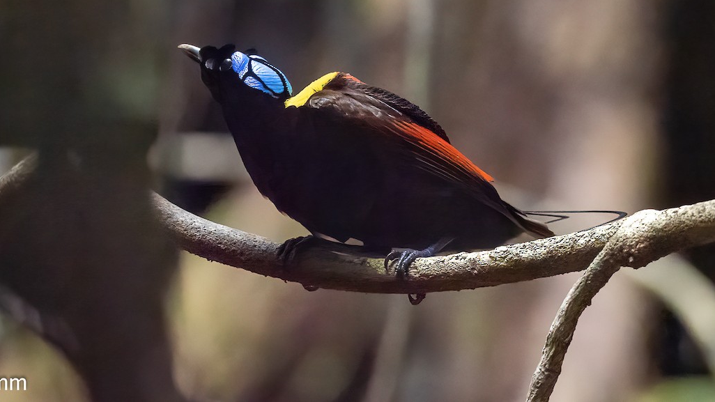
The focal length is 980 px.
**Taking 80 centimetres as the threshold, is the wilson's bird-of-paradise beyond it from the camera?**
nope

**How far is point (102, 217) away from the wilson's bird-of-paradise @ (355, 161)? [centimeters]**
about 11.5 centimetres

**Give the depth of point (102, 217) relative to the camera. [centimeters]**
about 41.8 centimetres

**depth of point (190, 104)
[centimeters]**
about 41.5 centimetres

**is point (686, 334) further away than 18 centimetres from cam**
yep

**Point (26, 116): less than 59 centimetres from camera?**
yep

